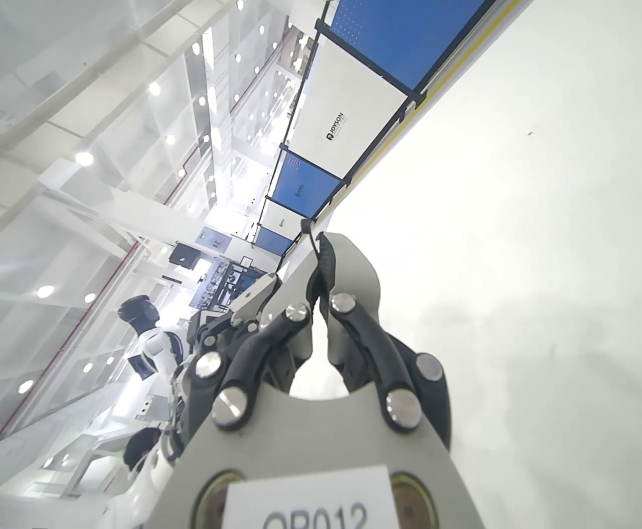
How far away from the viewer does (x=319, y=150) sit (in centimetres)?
271.7

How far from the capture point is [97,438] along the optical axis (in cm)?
507.4

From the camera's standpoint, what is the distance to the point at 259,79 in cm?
680.8

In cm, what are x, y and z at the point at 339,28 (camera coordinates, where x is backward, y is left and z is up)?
(-175.2, -11.9, 175.0)

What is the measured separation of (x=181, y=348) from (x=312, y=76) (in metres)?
2.462

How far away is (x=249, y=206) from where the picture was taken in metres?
6.737

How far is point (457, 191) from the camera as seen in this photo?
248 mm

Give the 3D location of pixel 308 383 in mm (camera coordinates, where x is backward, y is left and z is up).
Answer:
(-385, 27, -222)

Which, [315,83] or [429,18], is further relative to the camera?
[315,83]

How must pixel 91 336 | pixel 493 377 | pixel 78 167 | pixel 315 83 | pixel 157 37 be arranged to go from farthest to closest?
pixel 91 336 > pixel 157 37 > pixel 78 167 > pixel 315 83 > pixel 493 377

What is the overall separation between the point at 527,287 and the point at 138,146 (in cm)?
663.0

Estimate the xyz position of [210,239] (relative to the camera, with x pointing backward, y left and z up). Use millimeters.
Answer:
(-5155, 2583, 315)

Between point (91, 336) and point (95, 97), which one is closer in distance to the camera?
point (95, 97)

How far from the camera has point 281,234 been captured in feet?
15.273

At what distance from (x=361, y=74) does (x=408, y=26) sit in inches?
17.60

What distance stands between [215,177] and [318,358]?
7.538 meters

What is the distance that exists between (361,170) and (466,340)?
9.029 feet

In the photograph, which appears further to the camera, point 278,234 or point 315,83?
point 278,234

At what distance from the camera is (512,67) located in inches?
9.63

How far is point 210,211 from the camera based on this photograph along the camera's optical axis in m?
6.517

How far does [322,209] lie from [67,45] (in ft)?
14.923

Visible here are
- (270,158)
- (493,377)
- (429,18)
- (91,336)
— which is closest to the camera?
(493,377)

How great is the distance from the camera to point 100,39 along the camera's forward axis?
359.9 centimetres
